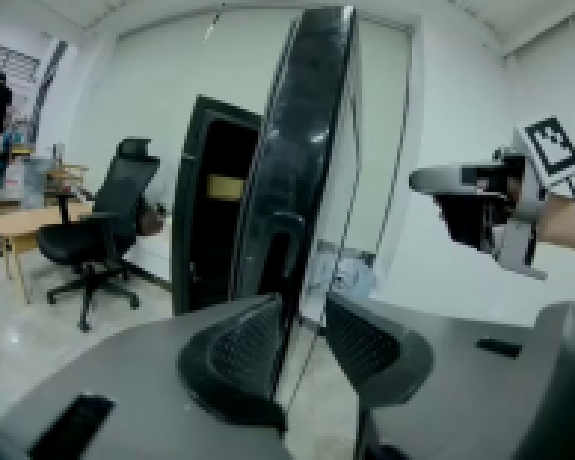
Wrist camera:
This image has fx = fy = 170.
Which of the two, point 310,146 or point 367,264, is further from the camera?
point 367,264
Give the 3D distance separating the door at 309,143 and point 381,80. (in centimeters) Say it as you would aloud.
one hundred forty-eight centimetres
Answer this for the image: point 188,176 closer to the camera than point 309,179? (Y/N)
N
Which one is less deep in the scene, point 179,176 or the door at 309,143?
the door at 309,143
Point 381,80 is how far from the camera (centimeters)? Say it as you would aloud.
eighty-nine centimetres
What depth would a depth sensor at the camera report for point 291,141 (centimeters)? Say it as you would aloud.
eight centimetres
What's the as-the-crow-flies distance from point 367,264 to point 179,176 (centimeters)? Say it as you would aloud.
one hundred thirty centimetres
